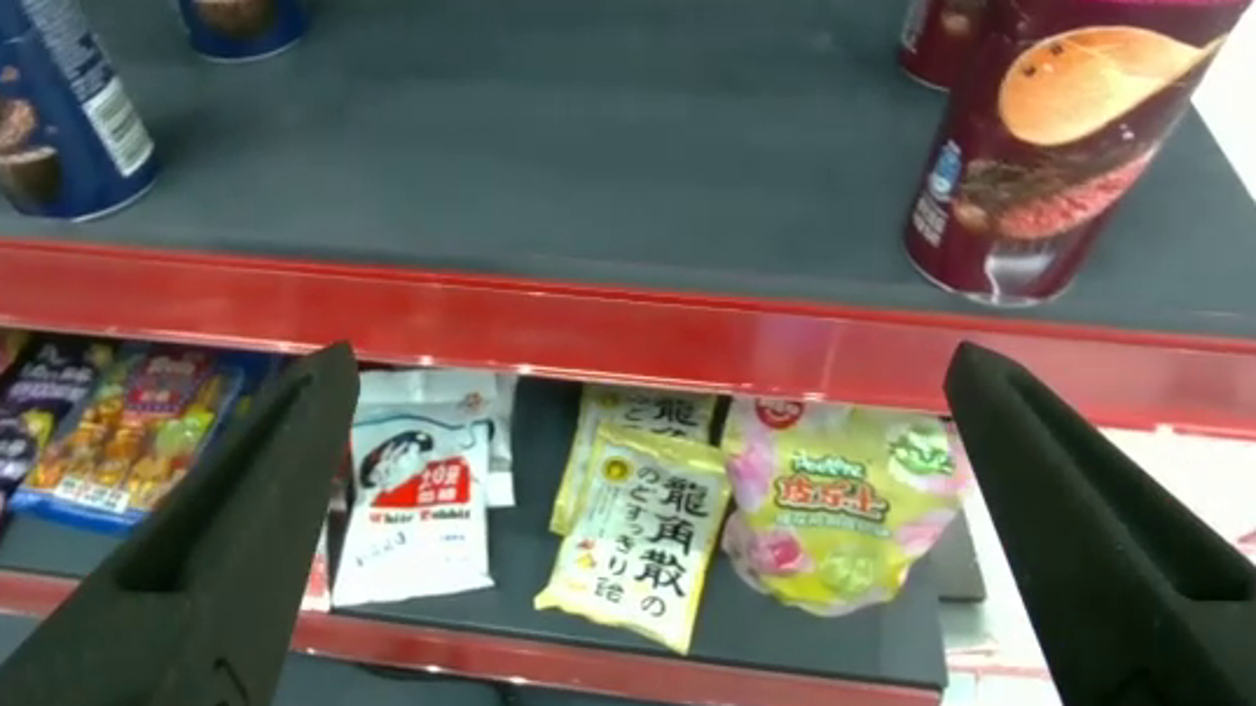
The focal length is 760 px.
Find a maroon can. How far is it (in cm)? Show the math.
Position in the image: (1072, 92)
Endpoints: (977, 53), (1151, 159)
Size in pixels = √((1151 − 977)² + (159 − 53)²) = 204 px
Physical size ≈ 6.3 cm
Distance = focal length × physical size / size in pixels = 760 × 6.3 / 204 = 23.5 cm
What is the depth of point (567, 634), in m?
0.632
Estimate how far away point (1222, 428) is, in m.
0.290
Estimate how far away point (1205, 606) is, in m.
0.077
